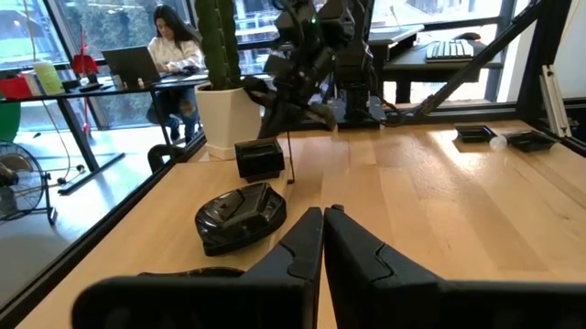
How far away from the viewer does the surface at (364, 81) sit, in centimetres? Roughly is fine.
Roughly 67 cm
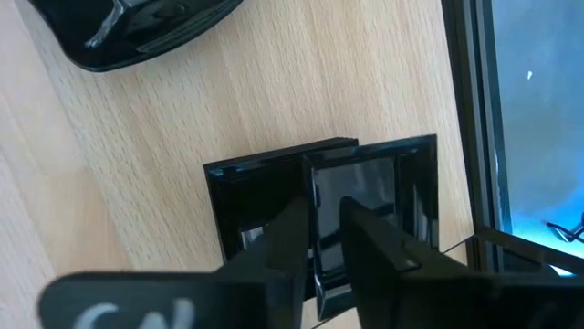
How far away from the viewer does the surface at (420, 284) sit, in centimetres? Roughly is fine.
Roughly 5 cm
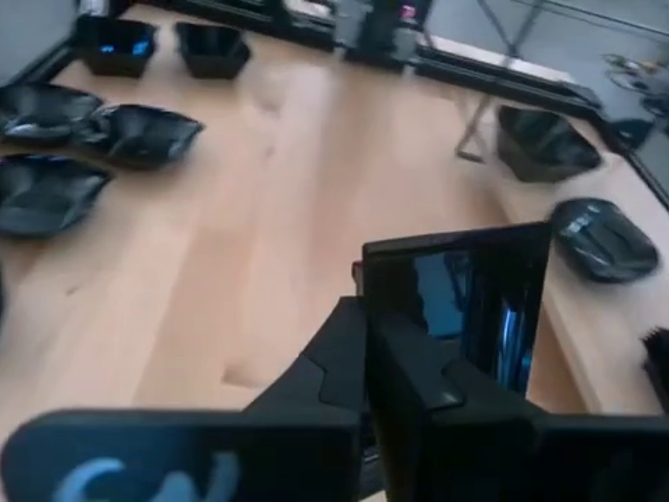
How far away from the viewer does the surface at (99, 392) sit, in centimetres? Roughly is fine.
Roughly 23 cm
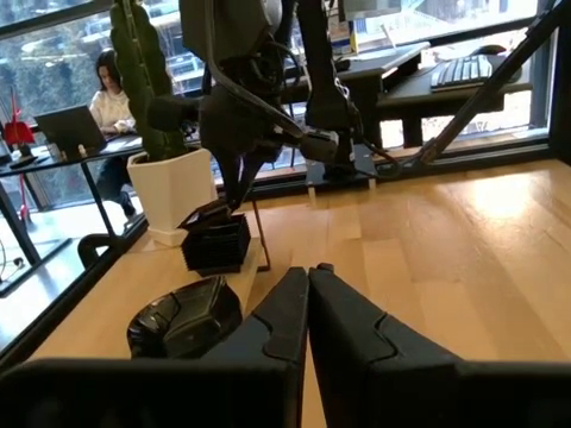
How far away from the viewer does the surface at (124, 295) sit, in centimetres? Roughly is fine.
Roughly 50 cm
